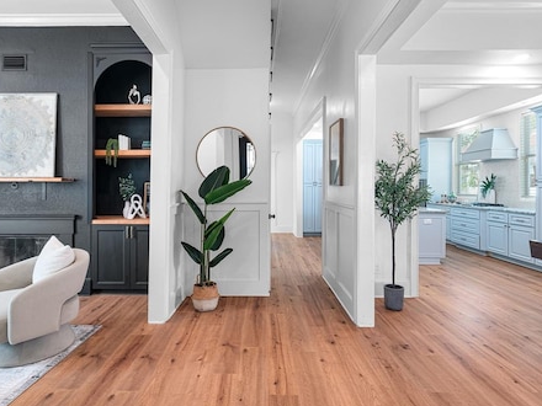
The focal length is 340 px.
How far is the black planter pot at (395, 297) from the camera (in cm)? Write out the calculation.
Endpoints: (393, 283), (393, 311)
Real span ~ 27.9 cm
Span in the image = 311 - 283 = 28 px
Depth = focal length * real span / span in the image = 340 * 27.9 / 28 = 338.8 cm
